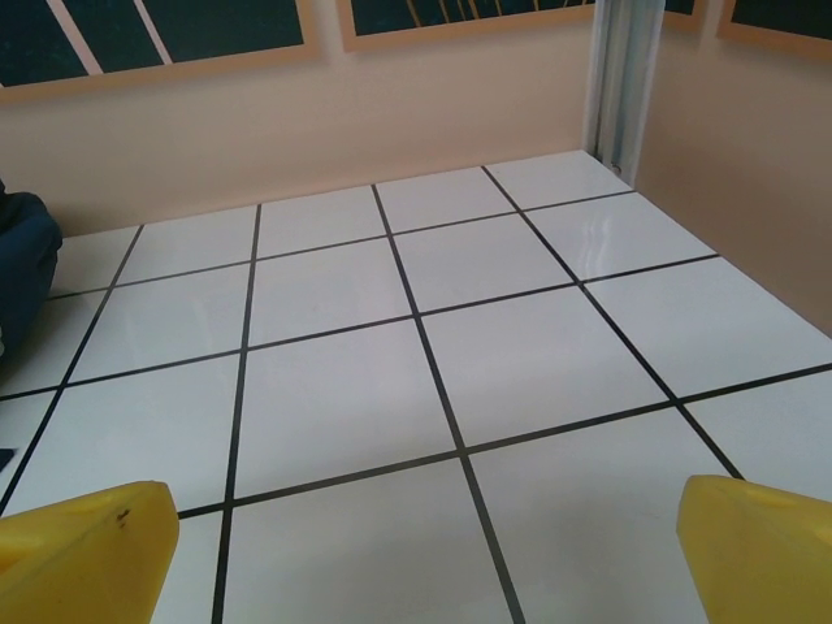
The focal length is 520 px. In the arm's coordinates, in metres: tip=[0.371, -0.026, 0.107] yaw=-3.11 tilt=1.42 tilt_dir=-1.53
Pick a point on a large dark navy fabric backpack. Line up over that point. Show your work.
Large dark navy fabric backpack: at (30, 233)
Spot straight below the gripper: below the image
Offset right in the image ≈ -0.230 m
Offset up in the image ≈ 0.213 m
Image right, in the arm's axes = (cos(yaw), sin(yaw)) = (cos(-3.11), sin(-3.11)) = (-1.000, -0.032)
Image up, in the arm's axes = (-sin(yaw), cos(yaw)) = (0.032, -1.000)
Move = offset right * image right + offset up * image up = -0.230 * (-1.000, -0.032) + 0.213 * (0.032, -1.000) = (0.237, -0.206) m
Target = tip + move = (0.371, -0.026) + (0.237, -0.206) = (0.608, -0.232) m
Distance to move = sqrt(0.237^2 + (-0.206)^2) = 0.314 m
Lined up to begin with (within 0.02 m)? 0.314 >= 0.02, so no
